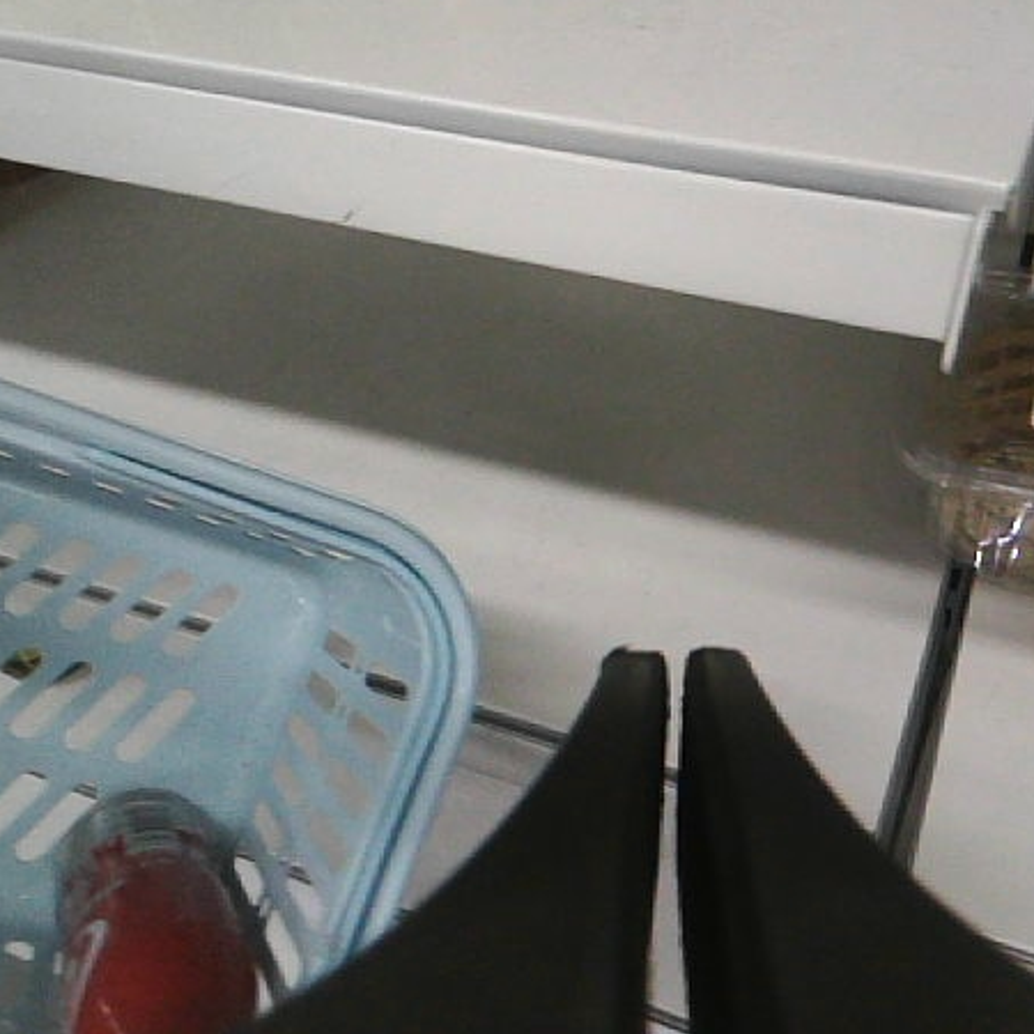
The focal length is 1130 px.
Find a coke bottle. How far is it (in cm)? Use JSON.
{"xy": [155, 929], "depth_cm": 34.6}
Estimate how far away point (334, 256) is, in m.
0.77
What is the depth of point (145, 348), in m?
0.70
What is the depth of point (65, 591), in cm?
40.0
